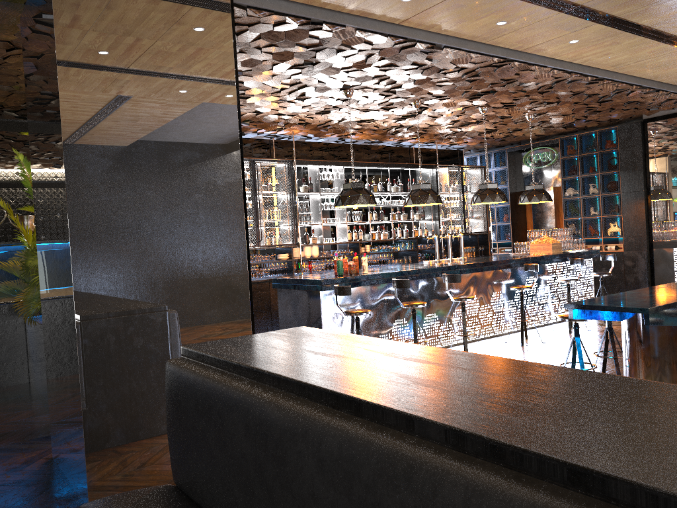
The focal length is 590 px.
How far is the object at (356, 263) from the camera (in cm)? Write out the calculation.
Edges: (354, 252), (357, 275)
Physical size ≈ 30.4 cm
Size in the image = sqrt((357 - 354)^2 + (275 - 252)^2) = 23 px
Distance from the camera = focal length * physical size / size in the image = 590 * 30.4 / 23 = 779.8 cm
